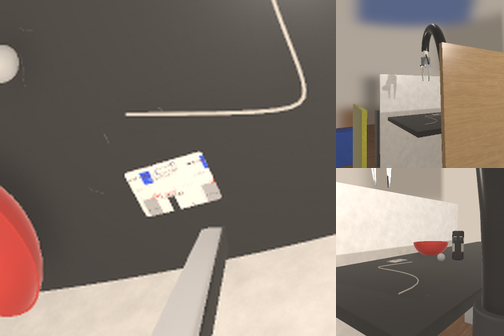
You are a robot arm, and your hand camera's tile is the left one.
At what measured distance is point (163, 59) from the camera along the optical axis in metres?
0.41

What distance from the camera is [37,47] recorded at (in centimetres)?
43.5

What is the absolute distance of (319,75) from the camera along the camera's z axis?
1.240ft

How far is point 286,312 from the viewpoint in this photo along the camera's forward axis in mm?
716

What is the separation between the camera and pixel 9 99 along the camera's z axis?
18.60 inches

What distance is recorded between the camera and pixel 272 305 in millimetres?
745

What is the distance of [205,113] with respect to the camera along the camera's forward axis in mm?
419
